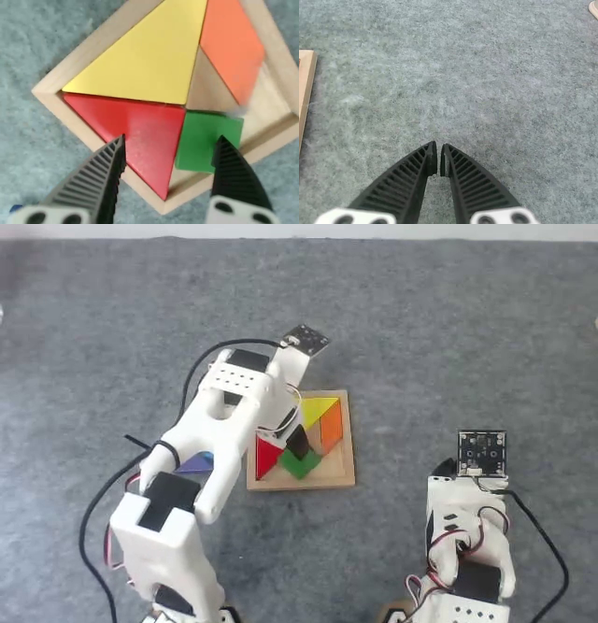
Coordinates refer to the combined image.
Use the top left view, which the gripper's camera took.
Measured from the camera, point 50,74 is 10.1cm away.
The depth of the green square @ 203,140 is 12.1cm.
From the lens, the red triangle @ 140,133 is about 11.9cm away.
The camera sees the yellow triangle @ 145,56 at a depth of 9.8cm.
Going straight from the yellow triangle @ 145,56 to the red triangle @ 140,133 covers 4.3cm.
